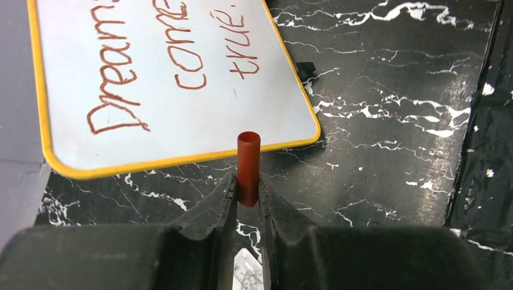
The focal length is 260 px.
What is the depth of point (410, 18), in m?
0.331
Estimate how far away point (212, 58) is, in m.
0.289
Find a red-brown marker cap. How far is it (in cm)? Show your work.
Location: (248, 140)
Endpoints: (237, 169), (259, 169)
Span in pixels = 259 − 237 = 22 px
True span ≈ 1.1 cm
Distance from the camera = focal length × true span / span in pixels = 260 × 1.1 / 22 = 13.0 cm
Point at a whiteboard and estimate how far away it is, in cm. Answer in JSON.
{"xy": [166, 75], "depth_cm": 25.2}
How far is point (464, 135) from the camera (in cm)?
29.0
